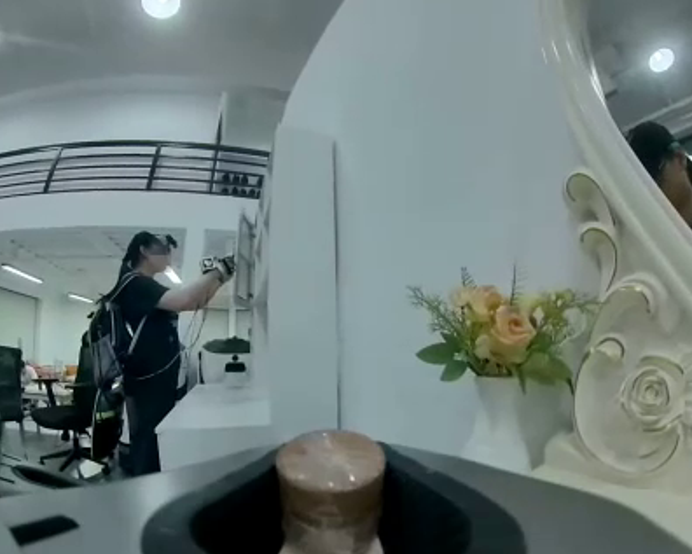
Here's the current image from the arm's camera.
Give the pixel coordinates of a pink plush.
I'd need a view that shows the pink plush, and this one doesn't.
Depth reading at the brown cap?
It's about 6.8 cm away.
